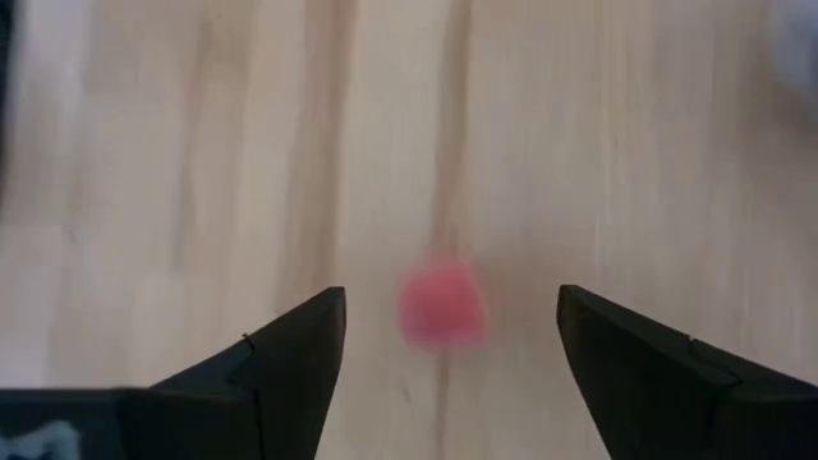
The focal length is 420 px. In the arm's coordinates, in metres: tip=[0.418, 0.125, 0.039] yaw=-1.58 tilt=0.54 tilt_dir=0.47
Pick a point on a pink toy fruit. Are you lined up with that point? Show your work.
Pink toy fruit: at (441, 314)
Going straight down, the gripper lands at: (470, 296)
Error right in the image: about -0.011 m
Error up in the image: about -0.007 m
Image right, in the arm's axes = (cos(yaw), sin(yaw)) = (cos(-1.58), sin(-1.58)) = (-0.009, -1.000)
Image up, in the arm's axes = (-sin(yaw), cos(yaw)) = (1.000, -0.009)
Move = error right * image right + error up * image up = -0.011 * (-0.009, -1.000) + (-0.007) * (1.000, -0.009) = (-0.007, 0.011) m
Target = tip + move = (0.418, 0.125) + (-0.007, 0.011) = (0.411, 0.136) m
Distance to move = sqrt((-0.007)^2 + 0.011^2) = 0.013 m
Lined up (within 0.02 m)? 0.013 < 0.02, so yes
